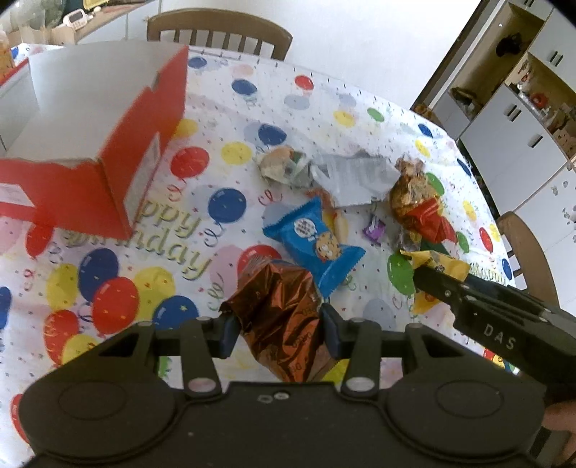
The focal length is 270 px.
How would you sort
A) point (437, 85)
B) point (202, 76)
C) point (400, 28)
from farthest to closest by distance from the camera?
point (437, 85) > point (400, 28) > point (202, 76)

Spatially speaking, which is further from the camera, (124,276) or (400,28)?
(400,28)

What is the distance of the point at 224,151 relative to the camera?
30.1 cm

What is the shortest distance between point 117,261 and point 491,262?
531 millimetres

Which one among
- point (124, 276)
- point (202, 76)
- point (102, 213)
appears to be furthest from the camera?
point (202, 76)

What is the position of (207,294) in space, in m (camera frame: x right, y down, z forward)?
(-0.063, 0.041, 0.217)

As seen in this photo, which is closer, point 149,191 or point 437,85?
point 149,191

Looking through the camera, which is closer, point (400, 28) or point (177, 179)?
point (177, 179)

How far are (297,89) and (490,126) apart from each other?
2.28 m

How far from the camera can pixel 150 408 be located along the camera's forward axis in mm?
47

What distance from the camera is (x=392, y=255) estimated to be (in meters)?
0.29

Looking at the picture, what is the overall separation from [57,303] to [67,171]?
0.12 meters

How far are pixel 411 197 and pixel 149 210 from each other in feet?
0.89

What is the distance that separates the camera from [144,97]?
0.17 meters

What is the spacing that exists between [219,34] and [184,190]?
2.322 ft

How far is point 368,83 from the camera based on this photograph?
105.5 centimetres

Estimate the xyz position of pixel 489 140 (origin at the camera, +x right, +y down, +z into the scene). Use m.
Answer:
(1.785, -0.909, 1.678)

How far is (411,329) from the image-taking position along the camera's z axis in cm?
9.0

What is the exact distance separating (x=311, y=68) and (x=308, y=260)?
1.12 metres

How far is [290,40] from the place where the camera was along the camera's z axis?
0.60 meters

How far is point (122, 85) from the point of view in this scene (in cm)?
17.0

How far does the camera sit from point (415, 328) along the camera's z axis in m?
0.09

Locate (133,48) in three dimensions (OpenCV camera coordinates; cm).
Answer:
(-17.4, -22.8, 21.2)
